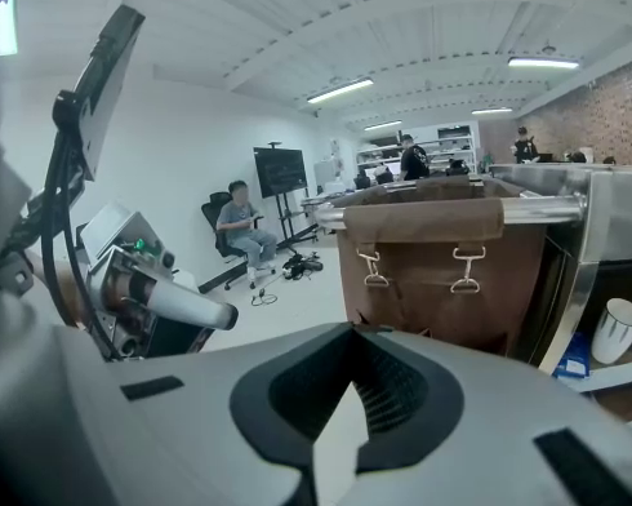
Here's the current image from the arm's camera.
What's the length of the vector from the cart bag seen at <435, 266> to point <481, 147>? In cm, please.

Somewhere around 529.4 cm.

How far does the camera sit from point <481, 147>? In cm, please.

Approximately 309.7 cm.

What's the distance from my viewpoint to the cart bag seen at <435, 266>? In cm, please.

Approximately 19.6 cm.

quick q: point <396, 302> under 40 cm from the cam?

Yep.

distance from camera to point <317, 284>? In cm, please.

Around 236.3 cm.

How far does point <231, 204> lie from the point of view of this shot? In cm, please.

The depth is 244.9 cm.

